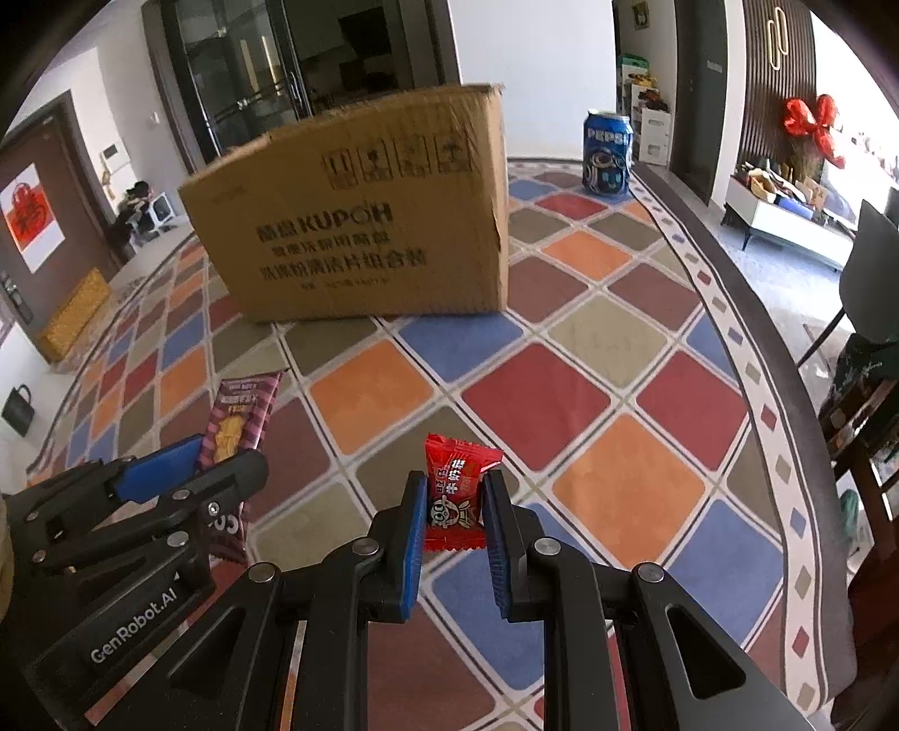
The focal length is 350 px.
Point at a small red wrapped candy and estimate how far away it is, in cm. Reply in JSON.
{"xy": [455, 490], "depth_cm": 11.2}
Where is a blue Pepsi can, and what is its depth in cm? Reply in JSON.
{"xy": [608, 152], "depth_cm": 30.9}
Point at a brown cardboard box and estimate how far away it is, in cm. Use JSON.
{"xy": [360, 225], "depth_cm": 18.9}
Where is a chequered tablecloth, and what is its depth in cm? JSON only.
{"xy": [568, 394], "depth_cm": 19.5}
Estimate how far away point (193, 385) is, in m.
0.248
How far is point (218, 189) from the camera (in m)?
0.165
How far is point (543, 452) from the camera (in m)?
0.175
